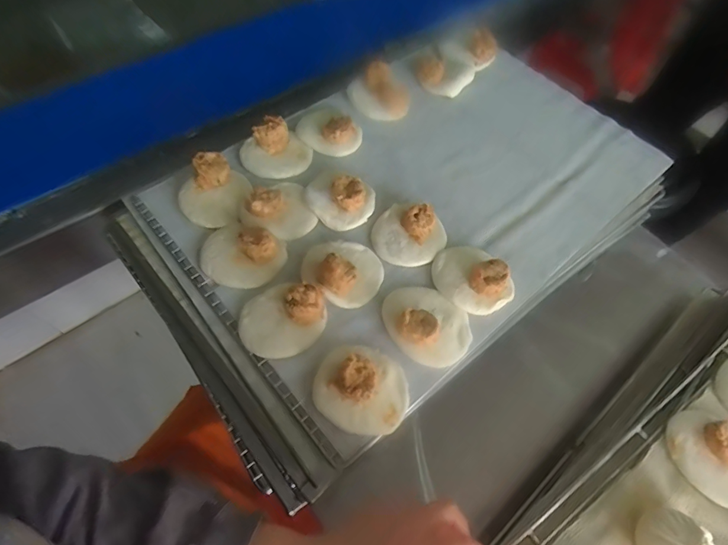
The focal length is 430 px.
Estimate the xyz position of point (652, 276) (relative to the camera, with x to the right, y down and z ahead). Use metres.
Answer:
(0.401, 0.006, 0.592)

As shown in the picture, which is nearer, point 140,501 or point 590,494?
point 140,501

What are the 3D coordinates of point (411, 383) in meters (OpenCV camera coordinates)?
(0.047, 0.110, 0.421)

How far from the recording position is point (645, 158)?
59.0 centimetres

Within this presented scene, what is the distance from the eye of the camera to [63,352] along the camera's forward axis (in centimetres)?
134.0

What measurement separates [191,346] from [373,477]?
0.242m

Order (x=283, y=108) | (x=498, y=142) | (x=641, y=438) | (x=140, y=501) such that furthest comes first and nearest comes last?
(x=283, y=108) → (x=498, y=142) → (x=641, y=438) → (x=140, y=501)

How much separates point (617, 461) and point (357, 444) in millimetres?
243

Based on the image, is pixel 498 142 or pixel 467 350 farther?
pixel 498 142

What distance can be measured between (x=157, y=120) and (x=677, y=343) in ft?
3.338

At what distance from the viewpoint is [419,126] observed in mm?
592

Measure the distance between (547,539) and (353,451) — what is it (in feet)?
0.580

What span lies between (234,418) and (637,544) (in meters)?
0.372

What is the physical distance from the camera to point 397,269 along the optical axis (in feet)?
1.572

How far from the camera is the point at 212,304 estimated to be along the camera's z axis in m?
0.451

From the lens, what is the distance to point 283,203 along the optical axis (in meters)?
0.485

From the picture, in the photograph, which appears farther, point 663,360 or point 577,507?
point 663,360

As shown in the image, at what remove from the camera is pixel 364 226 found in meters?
0.503

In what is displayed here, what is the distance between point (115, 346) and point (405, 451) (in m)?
1.245

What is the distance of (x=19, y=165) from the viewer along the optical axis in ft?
2.597

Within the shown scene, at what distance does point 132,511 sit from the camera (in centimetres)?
29.4

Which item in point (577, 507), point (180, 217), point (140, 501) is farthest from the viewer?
point (180, 217)

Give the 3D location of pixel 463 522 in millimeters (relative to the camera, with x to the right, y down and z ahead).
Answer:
(77, 195, 331)
